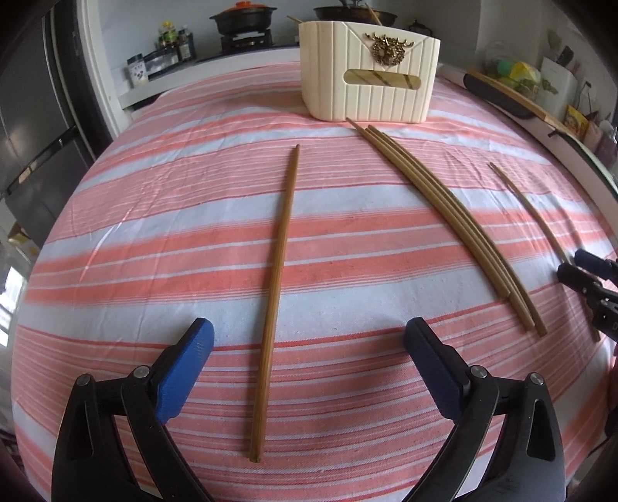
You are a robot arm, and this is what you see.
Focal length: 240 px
Question: Okay, how far behind the spot at [445, 430] does the spot at [489, 268] sit? Measure in mm.
Answer: 49 millimeters

Question: Compute the depth of the spot at [179, 268] in camera coordinates. Measure in mm.
Answer: 133 millimeters

Question: is the camera less than 200 millimeters away from the spot at [223, 385]
Answer: yes

Question: For this image, determine the depth of the spot at [119, 147]. Measure in mm.
Answer: 263 millimeters

Question: Which would the camera see as farther away: the spot at [374, 170] or the spot at [382, 335]?
Answer: the spot at [374, 170]

